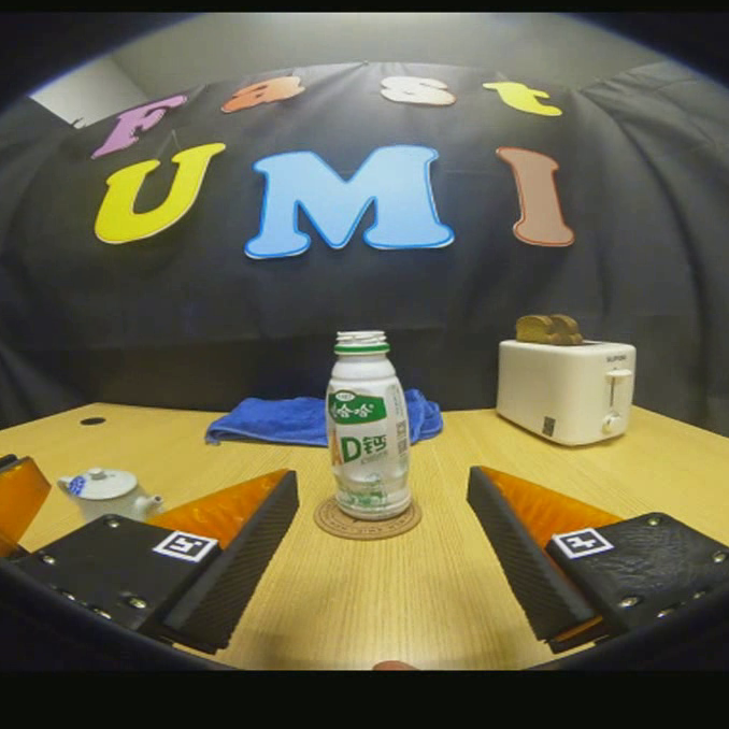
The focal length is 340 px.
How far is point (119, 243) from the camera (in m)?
0.527
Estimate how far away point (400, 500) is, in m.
0.269
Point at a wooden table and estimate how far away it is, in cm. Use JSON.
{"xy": [658, 471], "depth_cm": 28.7}
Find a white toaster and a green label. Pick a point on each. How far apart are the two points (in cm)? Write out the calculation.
White toaster: at (565, 391), depth: about 41.2 cm
Green label: at (357, 410), depth: about 25.0 cm
Gap in the image plane: about 26.6 cm
Depth gap = 41.2 - 25.0 = 16.2 cm
Total distance = sqrt(gap in the image plane^2 + depth gap^2) = sqrt(26.6^2 + 16.2^2) = 31.1 cm
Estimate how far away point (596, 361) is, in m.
0.380
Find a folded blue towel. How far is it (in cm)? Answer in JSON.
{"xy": [304, 419], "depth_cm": 52.1}
